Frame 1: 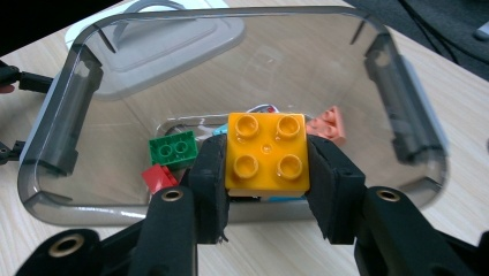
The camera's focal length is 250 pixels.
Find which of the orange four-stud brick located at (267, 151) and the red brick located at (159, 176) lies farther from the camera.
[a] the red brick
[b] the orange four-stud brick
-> a
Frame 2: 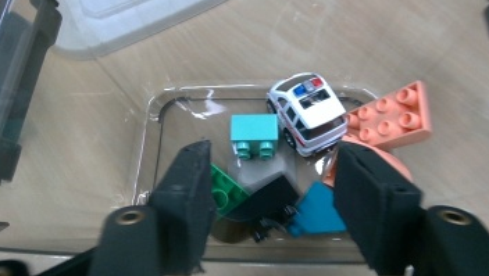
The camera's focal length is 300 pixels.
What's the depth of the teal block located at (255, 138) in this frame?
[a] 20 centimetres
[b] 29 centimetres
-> a
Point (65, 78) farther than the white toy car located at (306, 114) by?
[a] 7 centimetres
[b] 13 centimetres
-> a
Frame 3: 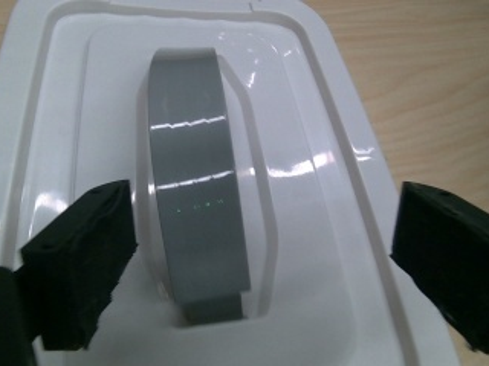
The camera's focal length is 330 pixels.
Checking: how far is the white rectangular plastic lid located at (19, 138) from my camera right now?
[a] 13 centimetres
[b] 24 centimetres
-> a
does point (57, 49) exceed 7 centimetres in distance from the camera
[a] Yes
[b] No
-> a
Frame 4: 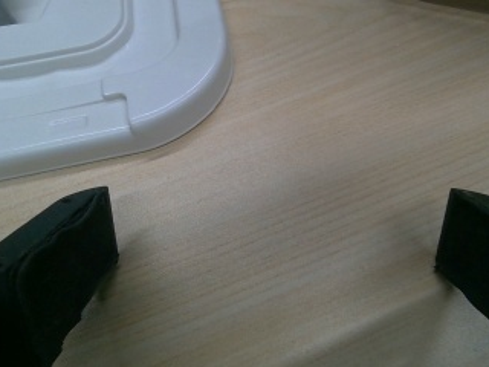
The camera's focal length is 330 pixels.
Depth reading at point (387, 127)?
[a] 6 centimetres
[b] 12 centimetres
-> b
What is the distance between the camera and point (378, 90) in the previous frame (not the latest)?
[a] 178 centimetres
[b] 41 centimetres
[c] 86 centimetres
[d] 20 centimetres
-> d
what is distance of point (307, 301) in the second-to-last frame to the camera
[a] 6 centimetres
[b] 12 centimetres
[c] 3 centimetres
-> b
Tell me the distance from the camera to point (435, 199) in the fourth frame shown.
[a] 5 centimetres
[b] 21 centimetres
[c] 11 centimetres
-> c
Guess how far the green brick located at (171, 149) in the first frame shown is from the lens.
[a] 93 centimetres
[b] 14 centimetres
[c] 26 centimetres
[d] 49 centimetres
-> c
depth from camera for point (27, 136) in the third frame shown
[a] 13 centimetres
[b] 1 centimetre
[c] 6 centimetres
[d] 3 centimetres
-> a
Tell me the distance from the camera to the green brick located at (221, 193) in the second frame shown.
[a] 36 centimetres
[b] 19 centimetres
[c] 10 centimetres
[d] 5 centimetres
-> b
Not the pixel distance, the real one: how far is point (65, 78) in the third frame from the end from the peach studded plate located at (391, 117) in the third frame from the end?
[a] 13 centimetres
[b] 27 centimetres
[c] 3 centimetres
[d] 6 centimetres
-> b
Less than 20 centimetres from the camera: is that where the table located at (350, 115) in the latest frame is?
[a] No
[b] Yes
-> b
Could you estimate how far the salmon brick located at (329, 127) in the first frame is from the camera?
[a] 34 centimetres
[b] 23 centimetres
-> b
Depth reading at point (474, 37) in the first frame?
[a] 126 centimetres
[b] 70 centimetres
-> a
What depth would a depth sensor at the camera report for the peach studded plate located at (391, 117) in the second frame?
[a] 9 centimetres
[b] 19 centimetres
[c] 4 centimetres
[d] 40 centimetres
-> b
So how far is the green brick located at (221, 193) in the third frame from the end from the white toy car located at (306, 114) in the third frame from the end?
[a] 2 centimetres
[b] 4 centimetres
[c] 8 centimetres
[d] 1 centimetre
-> c
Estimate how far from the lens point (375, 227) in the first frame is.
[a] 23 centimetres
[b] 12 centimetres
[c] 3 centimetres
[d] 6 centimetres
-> d
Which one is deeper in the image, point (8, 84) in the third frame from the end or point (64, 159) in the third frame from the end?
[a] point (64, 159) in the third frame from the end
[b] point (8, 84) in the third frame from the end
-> a
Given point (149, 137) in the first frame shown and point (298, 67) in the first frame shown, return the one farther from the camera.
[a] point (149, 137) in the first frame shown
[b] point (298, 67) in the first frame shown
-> a
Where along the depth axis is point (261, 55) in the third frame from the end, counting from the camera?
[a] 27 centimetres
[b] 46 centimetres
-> a
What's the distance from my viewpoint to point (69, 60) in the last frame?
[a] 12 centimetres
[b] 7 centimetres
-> a
